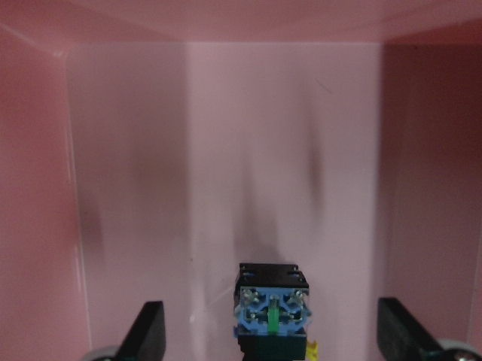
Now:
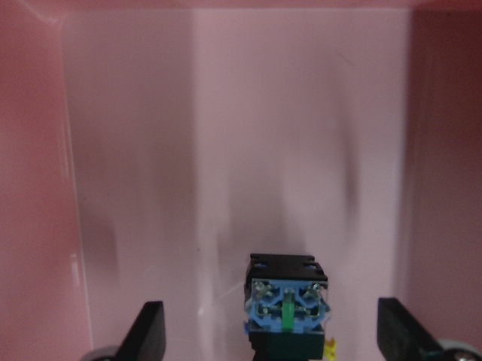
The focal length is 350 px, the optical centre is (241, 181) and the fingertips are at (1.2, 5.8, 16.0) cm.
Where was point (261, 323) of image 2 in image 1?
[249, 327]
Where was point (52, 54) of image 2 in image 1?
[57, 81]
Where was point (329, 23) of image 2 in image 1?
[309, 55]
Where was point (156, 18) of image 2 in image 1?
[153, 50]
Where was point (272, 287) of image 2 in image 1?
[259, 294]
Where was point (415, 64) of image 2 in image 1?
[387, 91]
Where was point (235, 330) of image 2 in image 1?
[225, 334]
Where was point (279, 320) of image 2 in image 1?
[266, 324]
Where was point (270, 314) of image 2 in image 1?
[257, 318]
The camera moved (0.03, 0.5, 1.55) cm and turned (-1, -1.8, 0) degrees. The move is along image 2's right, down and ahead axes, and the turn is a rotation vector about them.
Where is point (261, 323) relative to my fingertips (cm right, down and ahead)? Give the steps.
In image 1: (249, 327)
Lens distortion: small
Without the rotation = (249, 327) rotated by (1, 1.8, 0) degrees = (260, 320)
Parallax in y = 320 − 323 = -3 px, too small to triangulate
Depth ≈ 14.9 cm
Right of the camera = (x − centre x) × depth ÷ focal length = (261 − 241) × 14.9 ÷ 350 = 0.9 cm
Down from the camera = (y − centre y) × depth ÷ focal length = (323 − 181) × 14.9 ÷ 350 = 6.0 cm
From the fingertips = (right, down, depth) − fingertips = (0.9, 6.0, 14.9) − (1.2, 5.8, 16.0) = (-0.3, 0.2, -1.1) cm
Between the fingers? yes
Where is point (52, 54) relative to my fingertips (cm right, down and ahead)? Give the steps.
In image 1: (57, 81)
Lens distortion: small
Without the rotation = (57, 81) rotated by (1, 1.8, 0) degrees = (70, 76)
Parallax in y = 76 − 54 = 22 px
Pixels from centre = 76 − 181 = -105 px
Depth = (focal length × move down − pixels from centre × move ahead) ÷ parallax = (350 × 0.5 − (-105) × 1.55) ÷ 22 = (175 − (-162.75)) ÷ 22 = 337.75 ÷ 22 = 15.4 cm
Right of the camera = (x − centre x) × depth ÷ focal length = (52 − 241) × 15.4 ÷ 350 = -8.3 cm
Down from the camera = (y − centre y) × depth ÷ focal length = (54 − 181) × 15.4 ÷ 350 = -5.6 cm
From the fingertips = (right, down, depth) − fingertips = (-8.3, -5.6, 15.4) − (1.2, 5.8, 16.0) = (-9.5, -11.4, -0.6) cm
Between the fingers? no
